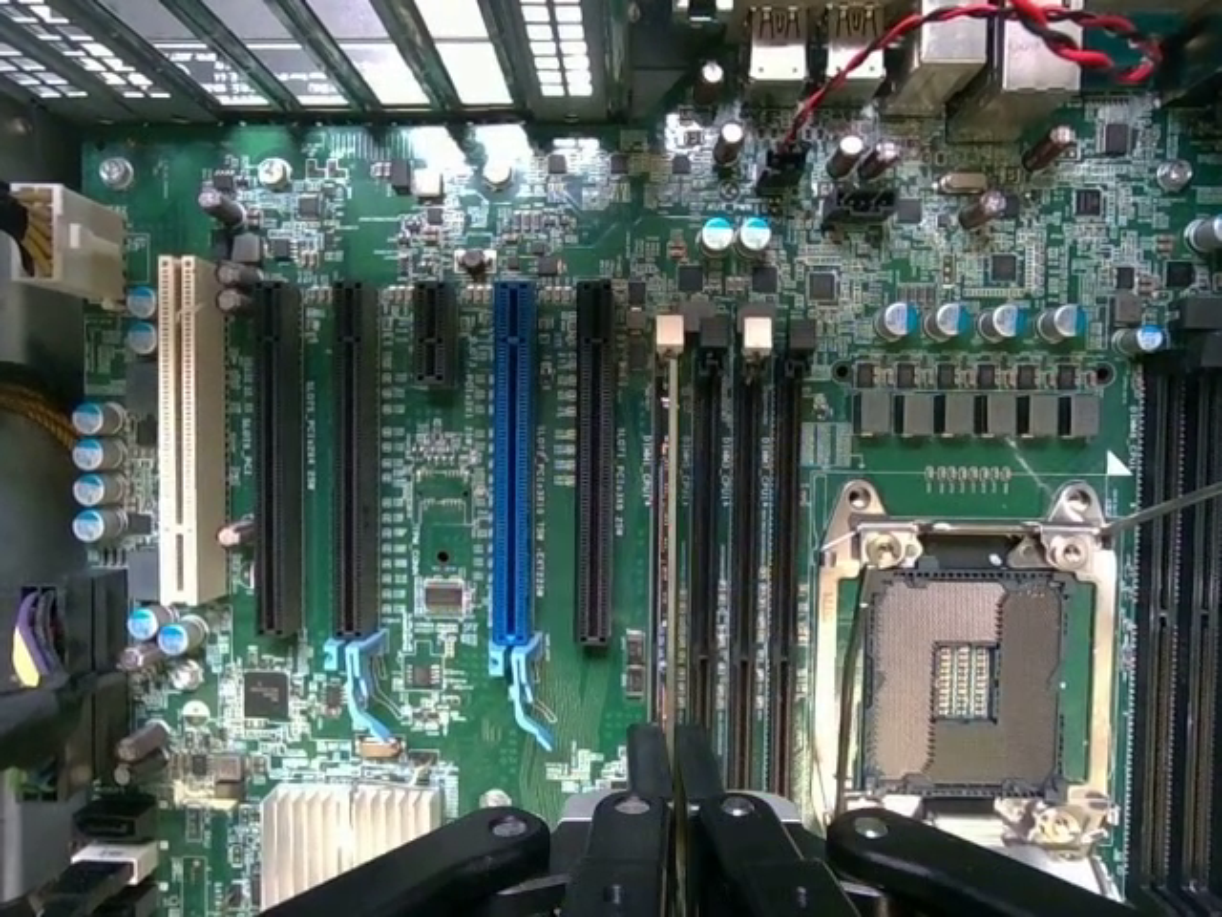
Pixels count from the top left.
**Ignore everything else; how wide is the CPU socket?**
Roughly 2.0 in

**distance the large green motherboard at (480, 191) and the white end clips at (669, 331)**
Roughly 2.5 in

